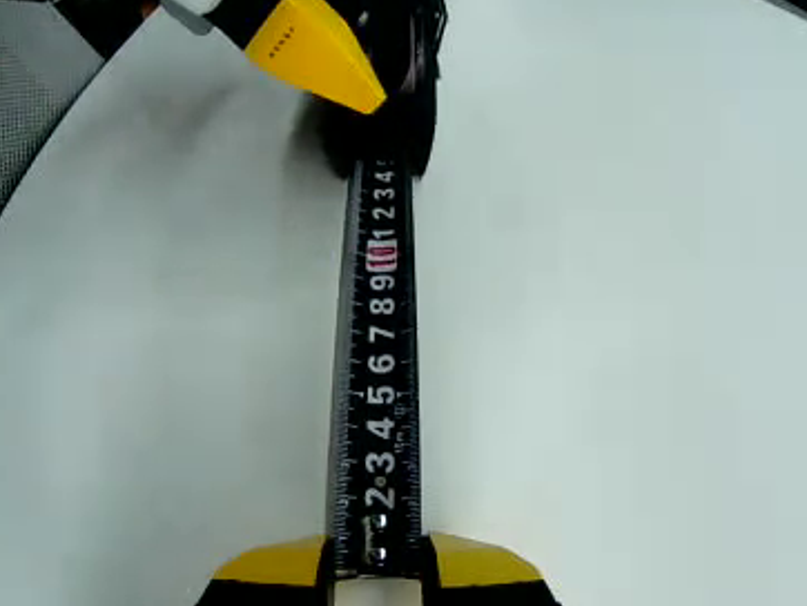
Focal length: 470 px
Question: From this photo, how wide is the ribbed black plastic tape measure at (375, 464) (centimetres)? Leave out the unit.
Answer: 2.2

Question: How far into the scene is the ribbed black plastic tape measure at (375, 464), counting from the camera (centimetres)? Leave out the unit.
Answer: 12.0

